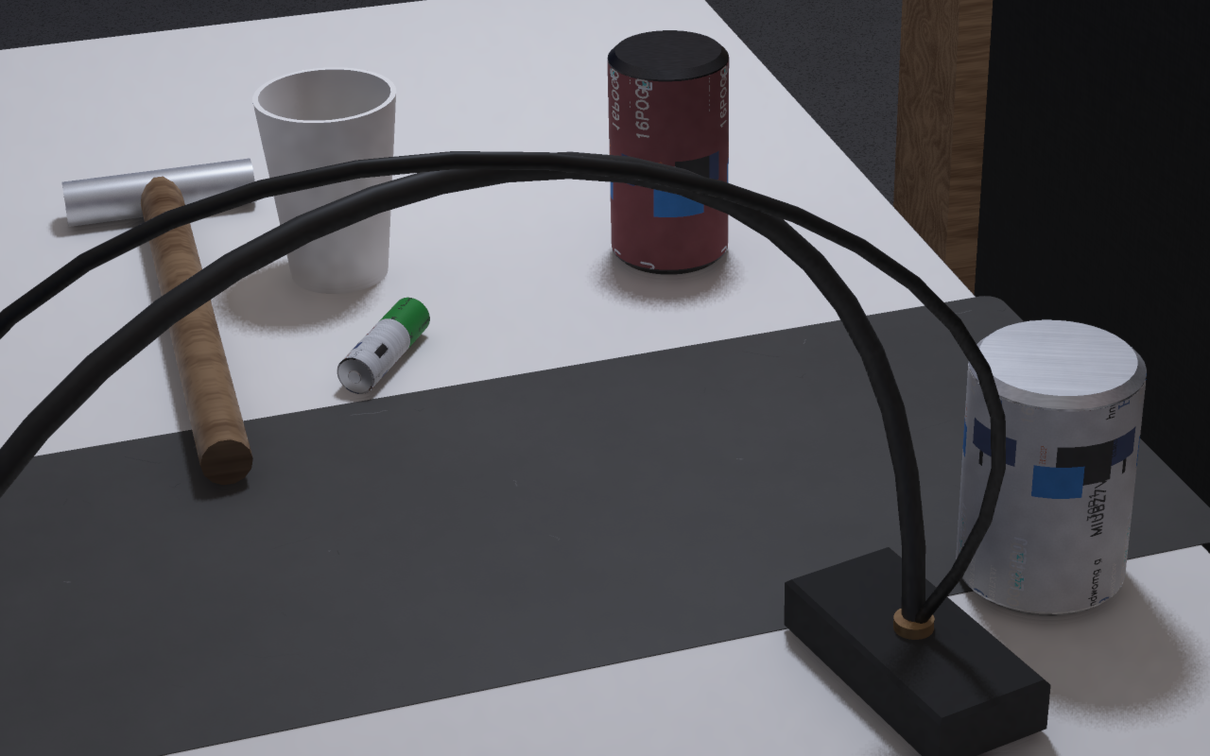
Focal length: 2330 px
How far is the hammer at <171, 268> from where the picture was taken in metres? 1.26
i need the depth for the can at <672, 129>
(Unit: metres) 1.25
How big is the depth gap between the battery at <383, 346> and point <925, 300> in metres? 0.39
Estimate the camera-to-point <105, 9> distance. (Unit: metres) 3.56
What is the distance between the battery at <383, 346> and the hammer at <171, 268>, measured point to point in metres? 0.15
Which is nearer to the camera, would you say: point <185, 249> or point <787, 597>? point <787, 597>
